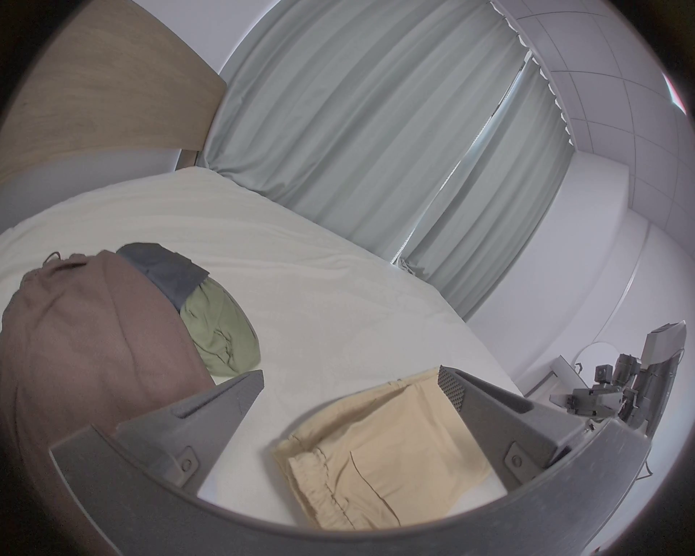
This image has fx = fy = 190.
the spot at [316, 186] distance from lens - 1.023 m
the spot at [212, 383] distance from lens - 0.162 m
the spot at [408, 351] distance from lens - 0.478 m
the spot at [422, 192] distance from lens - 1.146 m
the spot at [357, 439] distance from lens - 0.182 m
